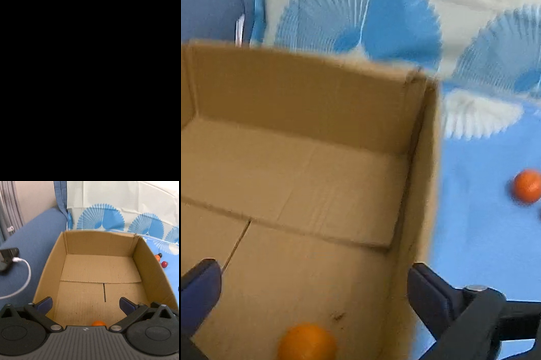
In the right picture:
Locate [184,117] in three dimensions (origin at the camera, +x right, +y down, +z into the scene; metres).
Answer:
(-0.204, -0.074, 0.409)

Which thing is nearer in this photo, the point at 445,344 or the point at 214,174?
the point at 445,344

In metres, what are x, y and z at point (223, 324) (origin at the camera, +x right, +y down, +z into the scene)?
(-0.099, 0.107, 0.253)

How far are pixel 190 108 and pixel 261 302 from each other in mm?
263

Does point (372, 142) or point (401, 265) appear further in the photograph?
point (372, 142)

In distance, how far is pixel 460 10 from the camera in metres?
0.527

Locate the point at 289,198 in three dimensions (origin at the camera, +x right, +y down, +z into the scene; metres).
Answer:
(-0.067, 0.018, 0.355)

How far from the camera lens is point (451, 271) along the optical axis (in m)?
0.341

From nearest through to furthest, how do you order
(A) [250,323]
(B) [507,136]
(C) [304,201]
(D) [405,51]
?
(A) [250,323] < (C) [304,201] < (B) [507,136] < (D) [405,51]

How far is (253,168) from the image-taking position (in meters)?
0.379

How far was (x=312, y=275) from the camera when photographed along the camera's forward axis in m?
0.295

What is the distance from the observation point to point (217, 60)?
0.381 m

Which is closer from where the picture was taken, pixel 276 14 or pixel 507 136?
pixel 507 136

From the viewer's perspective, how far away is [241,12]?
55.5 centimetres

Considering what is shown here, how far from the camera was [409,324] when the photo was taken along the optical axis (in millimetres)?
155

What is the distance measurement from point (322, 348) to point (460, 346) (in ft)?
0.547

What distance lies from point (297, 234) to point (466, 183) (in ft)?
0.691

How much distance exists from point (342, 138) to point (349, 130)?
0.043ft

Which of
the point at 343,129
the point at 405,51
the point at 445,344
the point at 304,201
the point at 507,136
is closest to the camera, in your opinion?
the point at 445,344

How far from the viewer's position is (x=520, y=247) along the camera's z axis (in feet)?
1.203

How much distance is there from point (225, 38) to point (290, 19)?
0.380 ft

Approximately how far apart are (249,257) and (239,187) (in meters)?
0.084

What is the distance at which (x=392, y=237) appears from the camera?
0.324m
